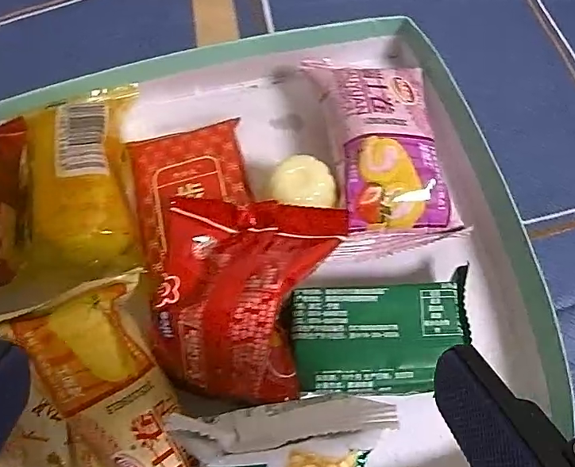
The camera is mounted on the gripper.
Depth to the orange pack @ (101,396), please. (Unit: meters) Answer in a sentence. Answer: The image puts the orange pack @ (101,396) at a depth of 0.145 m.
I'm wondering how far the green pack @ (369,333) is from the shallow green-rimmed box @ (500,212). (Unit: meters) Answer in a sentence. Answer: Between the shallow green-rimmed box @ (500,212) and the green pack @ (369,333), the distance is 0.084 m.
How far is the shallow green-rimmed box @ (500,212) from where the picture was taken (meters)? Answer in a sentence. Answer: The range from the camera to the shallow green-rimmed box @ (500,212) is 0.205 m.
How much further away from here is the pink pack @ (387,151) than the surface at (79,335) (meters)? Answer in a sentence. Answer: From the viewpoint, the pink pack @ (387,151) is farther than the surface at (79,335) by approximately 0.046 m.
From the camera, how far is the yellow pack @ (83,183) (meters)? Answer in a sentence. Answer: As far as I can tell, the yellow pack @ (83,183) is 0.186 m from the camera.
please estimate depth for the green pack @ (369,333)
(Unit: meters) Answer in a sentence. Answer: In camera coordinates, the green pack @ (369,333) has a depth of 0.178 m.
